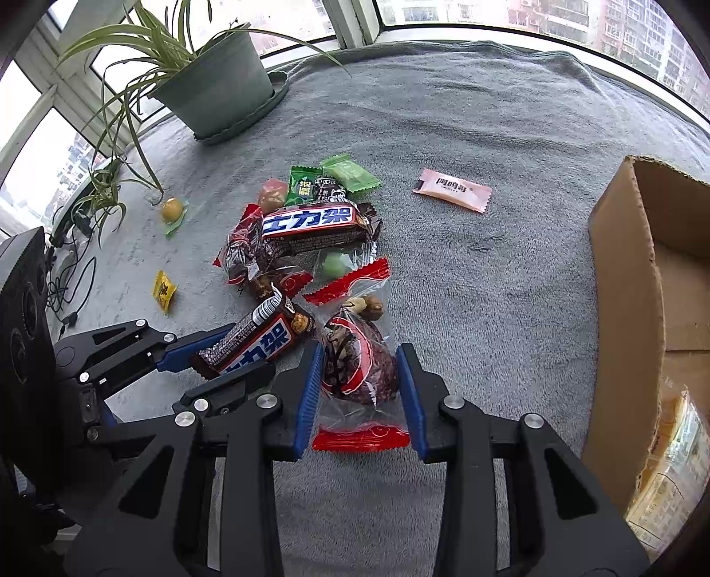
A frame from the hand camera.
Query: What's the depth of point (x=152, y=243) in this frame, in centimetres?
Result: ~25.0 centimetres.
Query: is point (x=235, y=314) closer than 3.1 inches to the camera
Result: Nope.
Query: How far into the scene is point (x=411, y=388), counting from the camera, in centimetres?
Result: ~8.8 centimetres.
